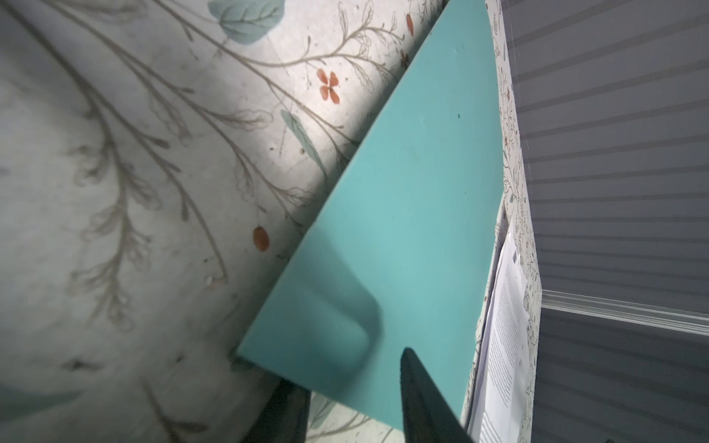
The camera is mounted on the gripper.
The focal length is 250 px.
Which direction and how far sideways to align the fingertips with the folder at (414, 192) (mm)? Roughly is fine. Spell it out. Thirty-six millimetres right.
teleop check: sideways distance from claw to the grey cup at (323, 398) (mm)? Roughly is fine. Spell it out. No grey cup visible.
